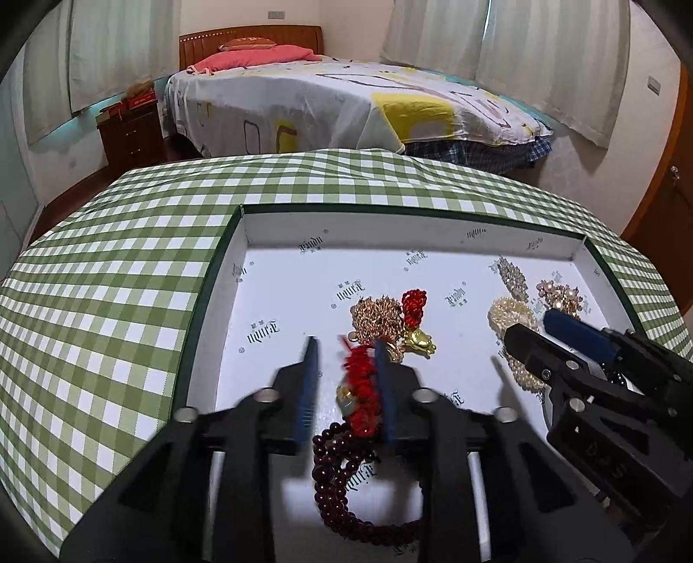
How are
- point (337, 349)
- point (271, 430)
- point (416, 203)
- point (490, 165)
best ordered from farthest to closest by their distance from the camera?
point (490, 165)
point (416, 203)
point (337, 349)
point (271, 430)

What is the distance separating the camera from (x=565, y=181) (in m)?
1.100

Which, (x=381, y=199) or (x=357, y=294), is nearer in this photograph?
(x=357, y=294)

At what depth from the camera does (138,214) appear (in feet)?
0.684

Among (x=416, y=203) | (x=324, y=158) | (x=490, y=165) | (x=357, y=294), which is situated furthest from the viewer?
(x=490, y=165)

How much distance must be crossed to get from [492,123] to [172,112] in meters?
1.859

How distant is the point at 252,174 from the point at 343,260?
0.504 ft

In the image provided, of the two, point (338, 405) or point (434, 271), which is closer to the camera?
point (338, 405)

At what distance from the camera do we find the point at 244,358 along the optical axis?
13.0 centimetres

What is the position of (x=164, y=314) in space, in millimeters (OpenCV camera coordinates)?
(-118, 22, 142)

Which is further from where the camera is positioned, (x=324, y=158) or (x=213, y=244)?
(x=324, y=158)

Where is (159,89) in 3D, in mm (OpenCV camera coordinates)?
(-1399, -1418, 1226)

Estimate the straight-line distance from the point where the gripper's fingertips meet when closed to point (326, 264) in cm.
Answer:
6.7

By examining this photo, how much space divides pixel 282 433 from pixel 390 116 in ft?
1.359

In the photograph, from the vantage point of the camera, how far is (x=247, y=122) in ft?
1.922

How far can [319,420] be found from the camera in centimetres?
11.3

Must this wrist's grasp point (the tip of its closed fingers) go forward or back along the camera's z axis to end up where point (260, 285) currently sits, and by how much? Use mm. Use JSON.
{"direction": "forward", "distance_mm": 32}

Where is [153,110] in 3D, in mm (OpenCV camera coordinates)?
(-1282, -1122, 1148)

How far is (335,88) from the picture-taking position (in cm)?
36.2

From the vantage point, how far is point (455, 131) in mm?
456

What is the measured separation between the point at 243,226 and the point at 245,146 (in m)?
0.632

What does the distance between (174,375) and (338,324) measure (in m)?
0.100

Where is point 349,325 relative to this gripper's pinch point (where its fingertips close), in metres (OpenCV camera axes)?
(0.002, -0.009, 0.019)

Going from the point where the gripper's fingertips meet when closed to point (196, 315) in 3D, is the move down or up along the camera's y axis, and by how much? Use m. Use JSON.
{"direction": "up", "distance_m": 0.018}

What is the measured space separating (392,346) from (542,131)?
153.3 cm

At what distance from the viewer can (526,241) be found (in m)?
0.197

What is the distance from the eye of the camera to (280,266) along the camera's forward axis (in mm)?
175
